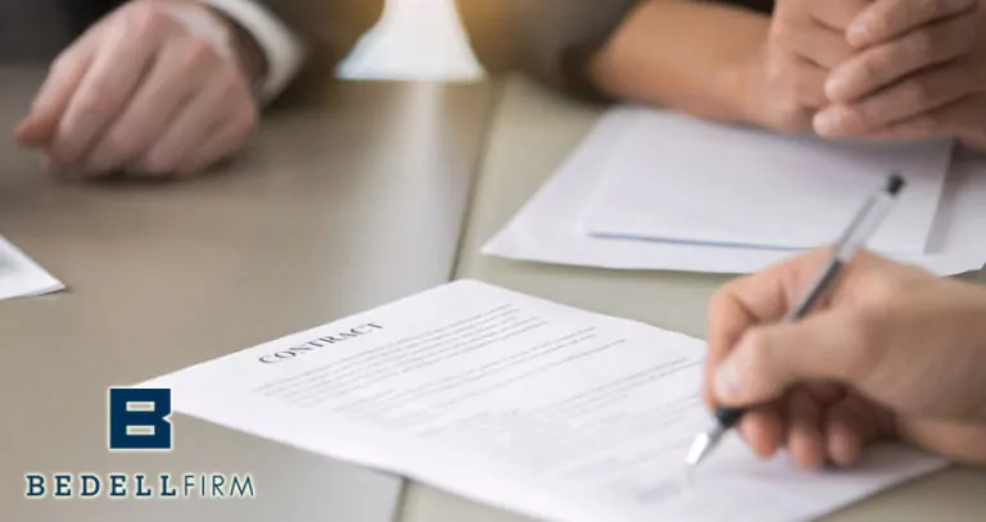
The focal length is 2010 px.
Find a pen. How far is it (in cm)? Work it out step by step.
Location: (812, 296)
Edges: (688, 466), (899, 176)
Size in the image = √((899 − 688)² + (466 − 176)²) = 359 px
Real size ≈ 13.5 cm
Depth = focal length × real size / size in the image = 2010 × 13.5 / 359 = 75.6 cm
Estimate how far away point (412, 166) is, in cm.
110.6
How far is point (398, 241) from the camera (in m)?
0.982
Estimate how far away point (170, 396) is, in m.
0.808
